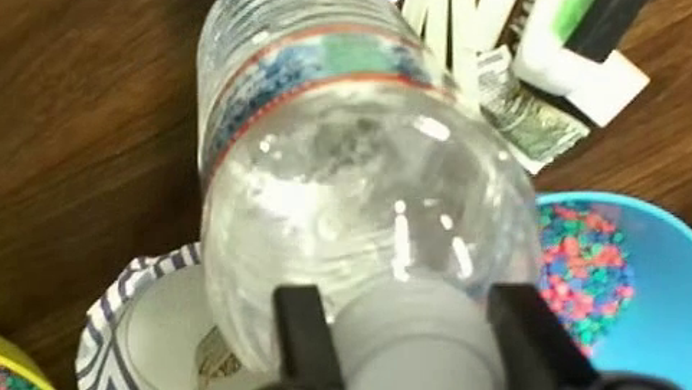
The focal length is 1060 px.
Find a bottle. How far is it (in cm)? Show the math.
Pixel: (369, 189)
Edges: (204, 222), (536, 207)
Size in pixels = √((536 - 204)² + (222 - 207)²) = 332 px
True size ≈ 6.1 cm
Distance = focal length × true size / size in pixels = 1060 × 6.1 / 332 = 19.5 cm
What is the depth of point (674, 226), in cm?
50.4
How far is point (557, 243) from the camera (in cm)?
56.4
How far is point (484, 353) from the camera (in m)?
0.156
